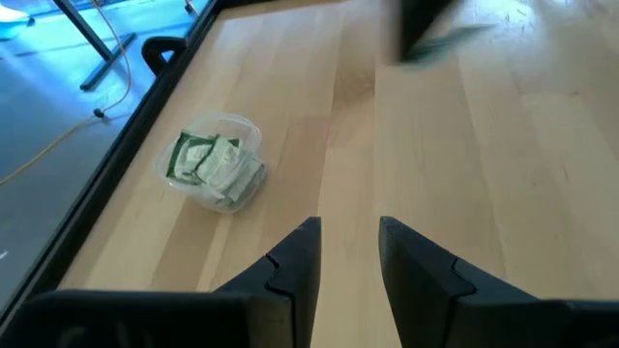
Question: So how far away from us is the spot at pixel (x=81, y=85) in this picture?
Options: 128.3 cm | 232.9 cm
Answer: 232.9 cm

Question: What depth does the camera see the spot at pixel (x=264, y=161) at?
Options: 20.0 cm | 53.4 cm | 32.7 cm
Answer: 32.7 cm

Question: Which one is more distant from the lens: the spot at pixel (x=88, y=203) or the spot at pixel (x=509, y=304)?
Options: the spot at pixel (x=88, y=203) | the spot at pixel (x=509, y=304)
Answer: the spot at pixel (x=88, y=203)

